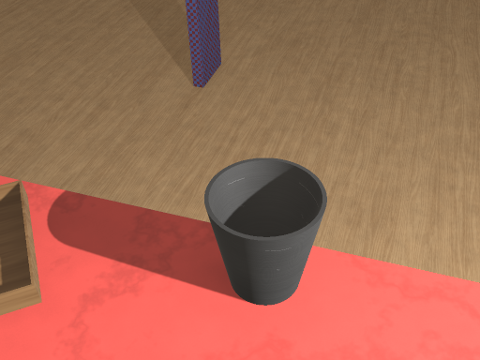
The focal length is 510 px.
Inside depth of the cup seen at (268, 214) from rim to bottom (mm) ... 70
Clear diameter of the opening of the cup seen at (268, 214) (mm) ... 64
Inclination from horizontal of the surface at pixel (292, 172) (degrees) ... 81
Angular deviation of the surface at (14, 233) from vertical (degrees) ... 90
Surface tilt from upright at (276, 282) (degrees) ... 9
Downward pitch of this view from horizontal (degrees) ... 40
